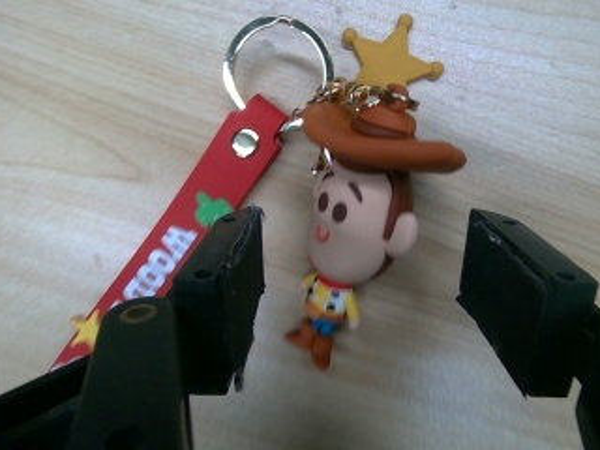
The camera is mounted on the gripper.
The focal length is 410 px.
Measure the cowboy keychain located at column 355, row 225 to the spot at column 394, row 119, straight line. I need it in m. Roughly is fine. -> 0.03
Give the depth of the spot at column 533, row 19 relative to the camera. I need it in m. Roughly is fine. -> 0.11
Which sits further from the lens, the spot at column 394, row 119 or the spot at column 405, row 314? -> spot at column 405, row 314
